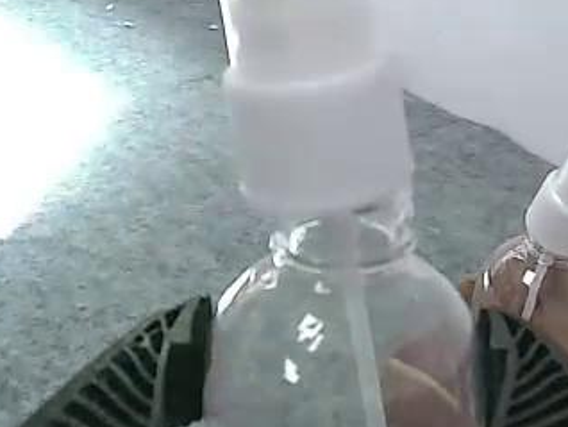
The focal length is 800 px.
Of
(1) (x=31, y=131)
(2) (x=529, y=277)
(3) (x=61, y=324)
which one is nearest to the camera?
(2) (x=529, y=277)

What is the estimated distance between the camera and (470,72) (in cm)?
53.9

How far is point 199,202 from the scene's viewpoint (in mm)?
433

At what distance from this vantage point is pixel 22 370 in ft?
1.057

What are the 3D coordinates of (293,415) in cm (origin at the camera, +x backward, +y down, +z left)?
(-11.3, 2.8, -0.1)

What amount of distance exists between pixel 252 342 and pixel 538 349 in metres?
0.040

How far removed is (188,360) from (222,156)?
36.5 centimetres

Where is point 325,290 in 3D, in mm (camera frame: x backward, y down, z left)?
(-111, 10, -6)

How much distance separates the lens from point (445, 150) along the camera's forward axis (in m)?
0.511

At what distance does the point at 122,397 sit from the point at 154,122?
0.410m

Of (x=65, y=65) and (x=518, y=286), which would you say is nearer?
(x=518, y=286)

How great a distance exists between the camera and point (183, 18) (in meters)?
0.647

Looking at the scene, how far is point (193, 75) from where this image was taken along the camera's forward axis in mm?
564

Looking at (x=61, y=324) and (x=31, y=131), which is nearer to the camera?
(x=61, y=324)

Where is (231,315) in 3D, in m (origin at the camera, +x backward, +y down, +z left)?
(-0.121, 0.015, 0.008)

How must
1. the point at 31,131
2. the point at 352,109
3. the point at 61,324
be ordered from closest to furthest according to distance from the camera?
the point at 352,109 < the point at 61,324 < the point at 31,131

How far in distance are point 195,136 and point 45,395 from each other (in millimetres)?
216

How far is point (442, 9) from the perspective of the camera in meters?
0.538

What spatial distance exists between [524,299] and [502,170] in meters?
0.265

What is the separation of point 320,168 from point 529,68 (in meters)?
0.442

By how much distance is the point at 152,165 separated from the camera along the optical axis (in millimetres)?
459

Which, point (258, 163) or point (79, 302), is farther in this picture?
point (79, 302)

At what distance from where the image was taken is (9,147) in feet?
1.502
